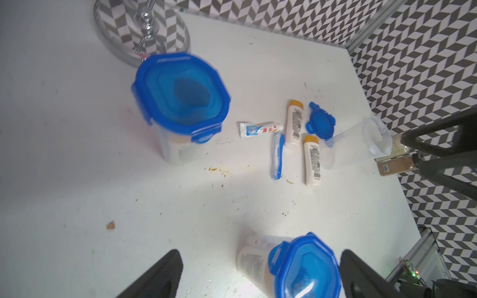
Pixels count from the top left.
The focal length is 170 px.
<question>What distance lies between the toothpaste tube at <250, 129> and the tips of the gripper?</question>
<answer>approx. 11.3 inches</answer>
<question>Camera view: the white bottle at <295, 106> left or right of the gripper?</question>
<answer>right</answer>
<question>Going 30 inches along the direction the fingers point: short of the white bottle at <295, 106> still?</question>
<answer>nope</answer>
